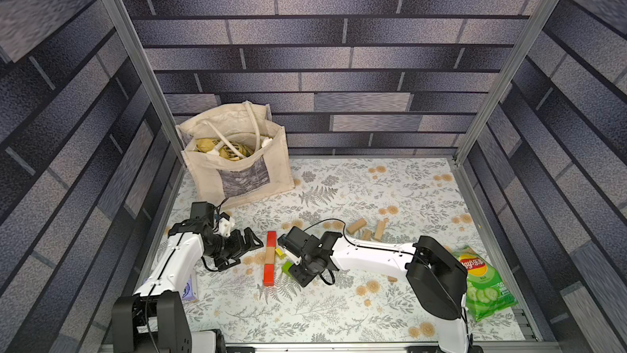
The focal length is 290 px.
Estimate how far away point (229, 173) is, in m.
0.881
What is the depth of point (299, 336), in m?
0.801
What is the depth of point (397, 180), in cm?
116.4
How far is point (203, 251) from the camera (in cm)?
62.5
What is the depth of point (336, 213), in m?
1.057
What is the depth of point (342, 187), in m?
1.138
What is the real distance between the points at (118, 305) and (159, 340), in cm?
8.0
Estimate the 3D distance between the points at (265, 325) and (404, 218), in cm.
59.3
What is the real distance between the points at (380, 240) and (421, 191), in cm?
29.4
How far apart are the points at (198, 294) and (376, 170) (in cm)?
79.8
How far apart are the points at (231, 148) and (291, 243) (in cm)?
38.2
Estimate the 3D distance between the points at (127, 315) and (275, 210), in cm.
66.8
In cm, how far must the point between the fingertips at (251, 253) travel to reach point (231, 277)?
12.5
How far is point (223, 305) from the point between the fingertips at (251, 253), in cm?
17.3
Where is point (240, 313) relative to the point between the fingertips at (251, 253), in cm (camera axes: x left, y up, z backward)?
2.7, -17.0, 2.1
